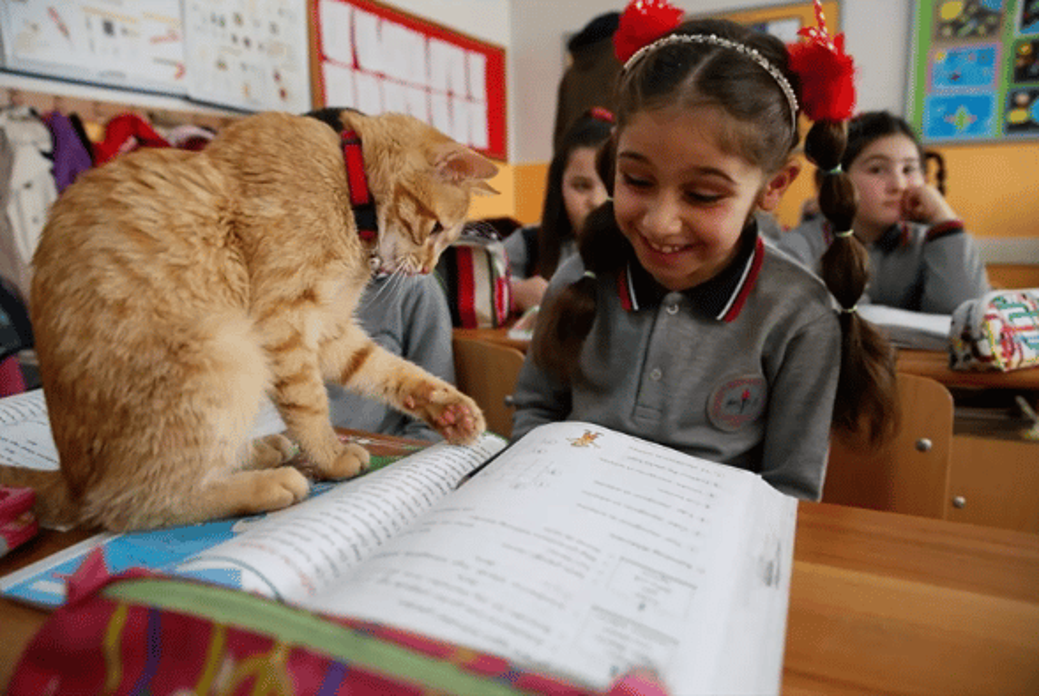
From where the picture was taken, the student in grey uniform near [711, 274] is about 76 centimeters away.
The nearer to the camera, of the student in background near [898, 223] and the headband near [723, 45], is the headband.
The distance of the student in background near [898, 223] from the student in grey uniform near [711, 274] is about 85 centimeters.
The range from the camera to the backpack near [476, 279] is 117 centimeters.
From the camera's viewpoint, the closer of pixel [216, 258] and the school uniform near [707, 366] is pixel [216, 258].
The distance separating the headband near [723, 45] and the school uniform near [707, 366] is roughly 29 centimeters.
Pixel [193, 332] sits 52 centimeters from the camera.
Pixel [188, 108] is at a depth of 145 centimeters.
